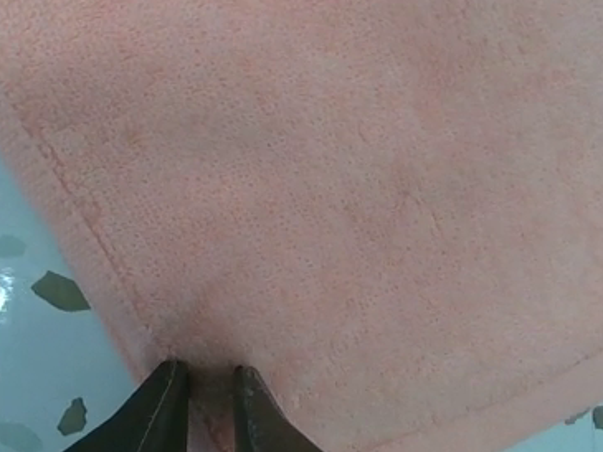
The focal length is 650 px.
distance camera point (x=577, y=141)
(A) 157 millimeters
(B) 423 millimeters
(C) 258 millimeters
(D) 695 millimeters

A

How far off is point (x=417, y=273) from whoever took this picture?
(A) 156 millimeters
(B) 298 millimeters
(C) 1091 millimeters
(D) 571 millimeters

A

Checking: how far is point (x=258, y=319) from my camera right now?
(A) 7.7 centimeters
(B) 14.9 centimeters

B

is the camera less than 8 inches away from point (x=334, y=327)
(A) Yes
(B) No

A

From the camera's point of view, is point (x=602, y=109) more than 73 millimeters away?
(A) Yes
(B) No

A

